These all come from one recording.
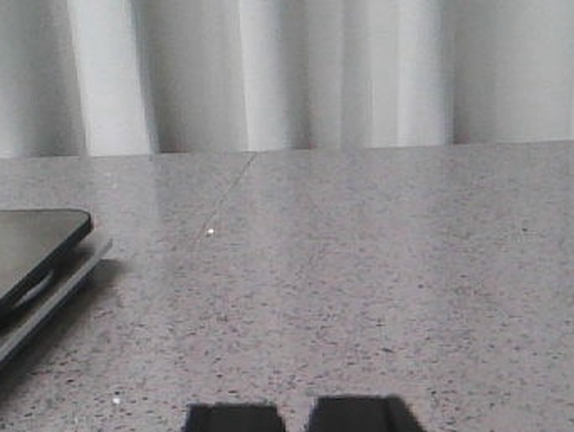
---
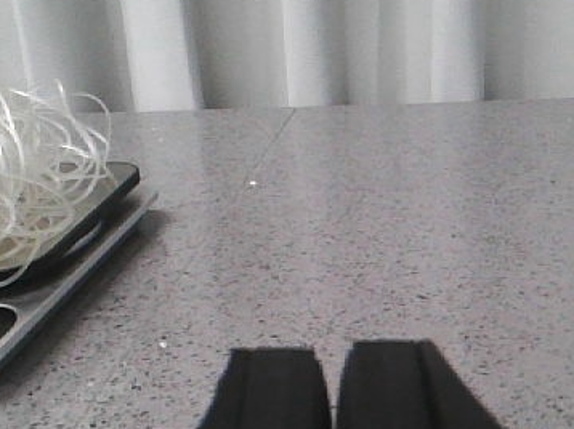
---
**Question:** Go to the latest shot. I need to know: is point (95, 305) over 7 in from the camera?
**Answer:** yes

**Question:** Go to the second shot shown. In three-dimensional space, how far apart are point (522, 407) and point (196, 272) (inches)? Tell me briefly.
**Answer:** Somewhere around 7.3 in.

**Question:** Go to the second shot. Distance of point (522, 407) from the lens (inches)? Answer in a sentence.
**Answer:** I'd estimate 11.3 in.

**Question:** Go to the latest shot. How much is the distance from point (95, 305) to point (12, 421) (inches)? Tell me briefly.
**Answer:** Somewhere around 3.5 in.

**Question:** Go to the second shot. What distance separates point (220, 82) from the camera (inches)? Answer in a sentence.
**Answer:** Point (220, 82) sits about 29.3 in away.

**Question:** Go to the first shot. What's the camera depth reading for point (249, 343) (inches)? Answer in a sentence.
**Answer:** Its depth is about 15.0 in.

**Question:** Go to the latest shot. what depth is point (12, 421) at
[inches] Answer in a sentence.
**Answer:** That's 12.1 in.

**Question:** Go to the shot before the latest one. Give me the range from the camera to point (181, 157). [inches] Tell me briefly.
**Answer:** Maybe 28.7 in.

